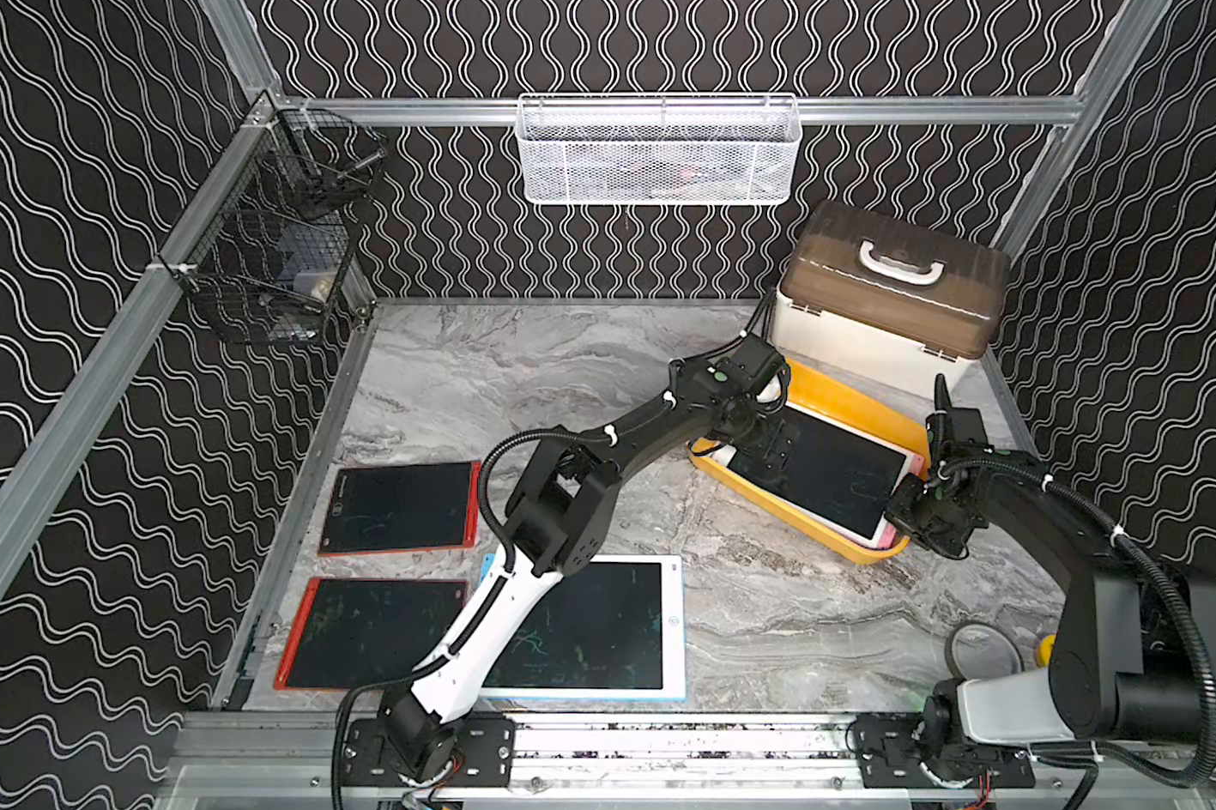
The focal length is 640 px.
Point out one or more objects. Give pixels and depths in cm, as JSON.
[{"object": "blue white writing tablet", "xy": [616, 628], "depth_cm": 85.5}, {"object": "large red writing tablet", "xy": [346, 632], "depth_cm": 85.2}, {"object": "adhesive tape roll", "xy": [975, 649], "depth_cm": 83.5}, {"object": "brown white storage case", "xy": [892, 302], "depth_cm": 99.2}]
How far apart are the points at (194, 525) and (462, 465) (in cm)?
35.0
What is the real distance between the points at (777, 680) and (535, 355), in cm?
64.6
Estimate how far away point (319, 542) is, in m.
0.921
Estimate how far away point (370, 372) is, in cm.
113.2
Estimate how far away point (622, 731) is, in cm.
78.7
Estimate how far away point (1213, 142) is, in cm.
73.7
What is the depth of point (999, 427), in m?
1.063
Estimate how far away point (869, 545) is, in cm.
88.7
